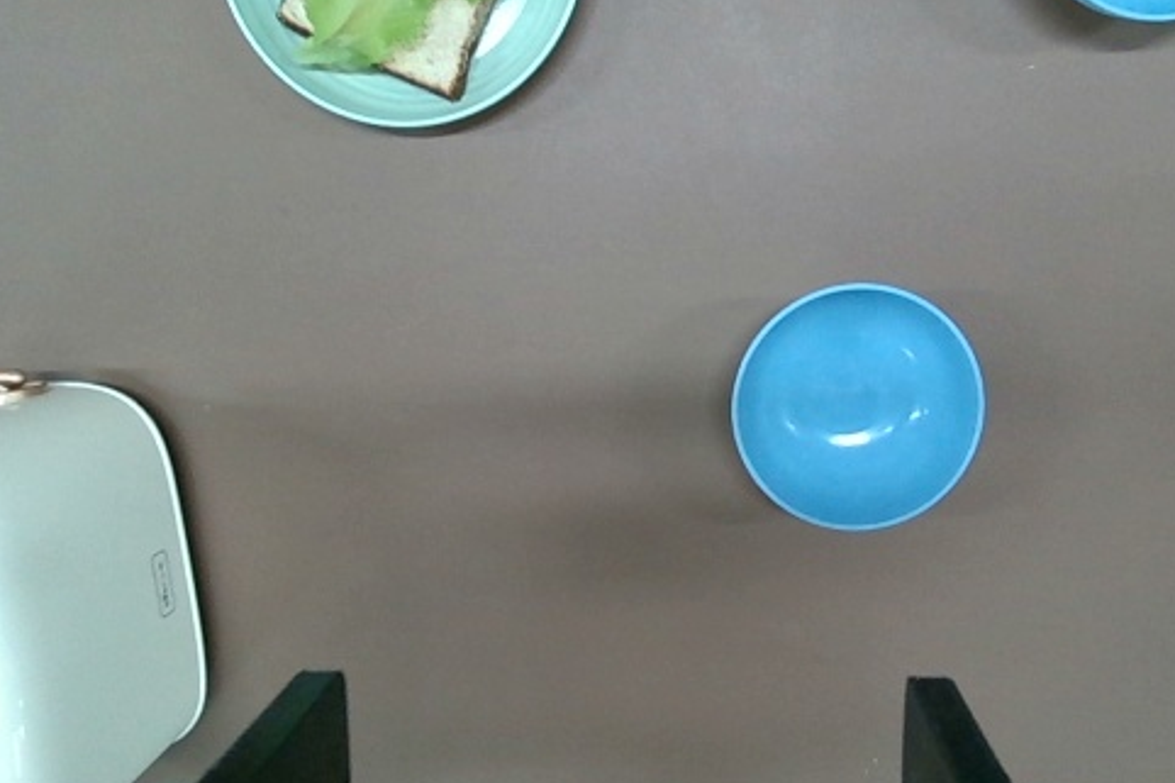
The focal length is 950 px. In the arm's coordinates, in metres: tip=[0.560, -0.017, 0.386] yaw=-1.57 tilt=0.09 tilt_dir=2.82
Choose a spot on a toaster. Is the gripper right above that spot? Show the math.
Toaster: pixel (52, 611)
Spot straight below the gripper: (692, 329)
Offset right in the picture ≈ -0.300 m
Offset up in the picture ≈ -0.108 m
Picture right, in the arm's axes = (cos(yaw), sin(yaw)) = (cos(-1.57), sin(-1.57)) = (0.001, -1.000)
Picture up, in the arm's axes = (-sin(yaw), cos(yaw)) = (1.000, 0.001)
Move = offset right × picture right + offset up × picture up = -0.300 × (0.001, -1.000) + (-0.108) × (1.000, 0.001) = (-0.108, 0.300) m
New position = tip + move = (0.560, -0.017) + (-0.108, 0.300) = (0.452, 0.283) m
Length of the move = √((-0.108)² + 0.300²) = 0.319 m
Lined up (within 0.02 m)? 0.319 ≥ 0.02, so no
